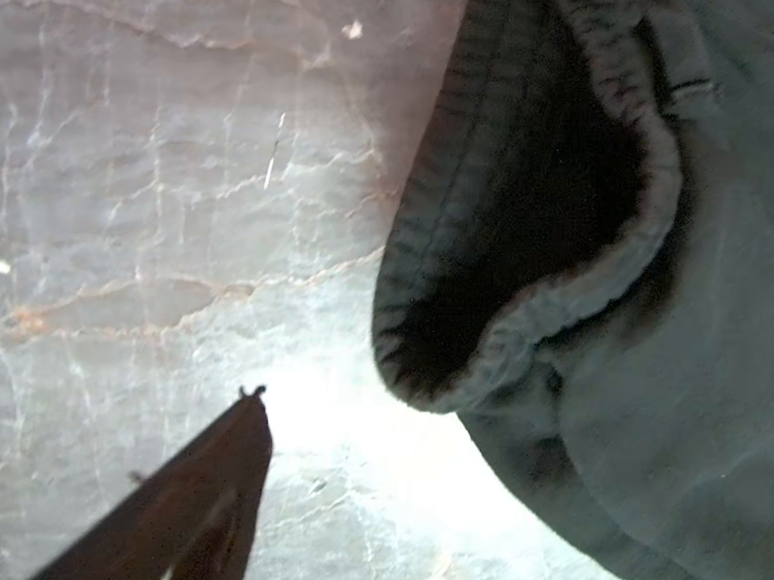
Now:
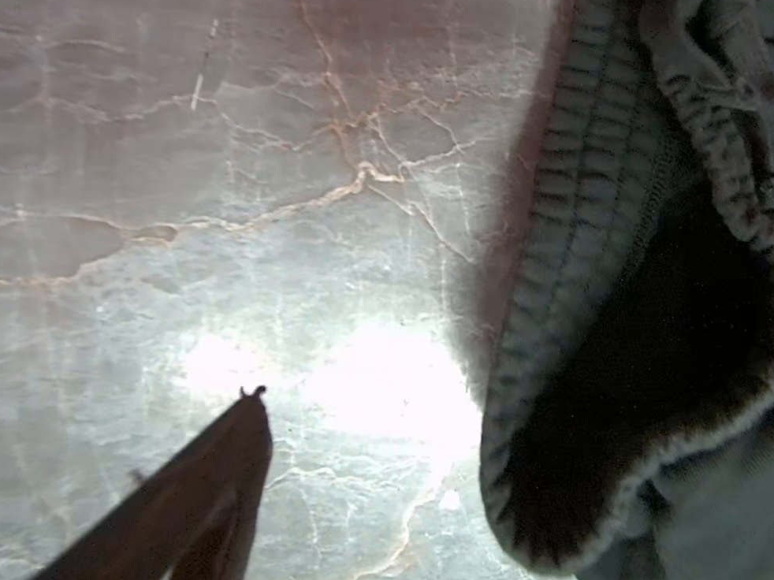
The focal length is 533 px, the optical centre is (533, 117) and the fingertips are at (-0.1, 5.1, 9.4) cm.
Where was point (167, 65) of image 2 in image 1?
[246, 153]
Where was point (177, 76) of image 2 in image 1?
[254, 161]
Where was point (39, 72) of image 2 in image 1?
[152, 164]
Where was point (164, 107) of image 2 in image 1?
[244, 186]
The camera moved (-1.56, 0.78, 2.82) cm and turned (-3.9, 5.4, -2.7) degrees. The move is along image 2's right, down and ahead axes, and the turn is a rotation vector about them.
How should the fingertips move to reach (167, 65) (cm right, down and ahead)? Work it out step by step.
Match in image 1: (246, 153)
Lens distortion: small, but non-square pixels can throw off triangulation
Depth ≈ 15.2 cm
Right of the camera = (x − centre x) × depth ÷ focal length = (167 − 533) × 15.2 ÷ 533 = -10.4 cm
Down from the camera = (y − centre y) × depth ÷ focal length = (65 − 117) × 15.2 ÷ 533 = -1.5 cm
Offset = (right, down, depth) − fingertips = (-10.4, -1.5, 15.2) − (-0.1, 5.1, 9.4) = (-10.3, -6.6, 5.8) cm
Between the fingers? no
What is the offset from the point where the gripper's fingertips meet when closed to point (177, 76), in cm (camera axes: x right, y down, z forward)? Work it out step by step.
Match in image 1: (254, 161)
Lens distortion: small, but non-square pixels can throw off triangulation
Depth ≈ 15.3 cm
Right of the camera = (x − centre x) × depth ÷ focal length = (177 − 533) × 15.3 ÷ 533 = -10.2 cm
Down from the camera = (y − centre y) × depth ÷ focal length = (76 − 117) × 15.3 ÷ 533 = -1.2 cm
Offset = (right, down, depth) − fingertips = (-10.2, -1.2, 15.3) − (-0.1, 5.1, 9.4) = (-10.1, -6.3, 5.9) cm
Between the fingers? no
